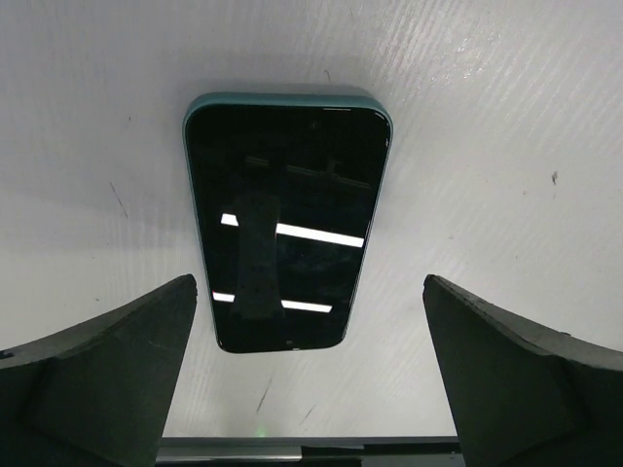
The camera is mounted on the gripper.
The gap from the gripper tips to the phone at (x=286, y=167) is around 1.8 in.
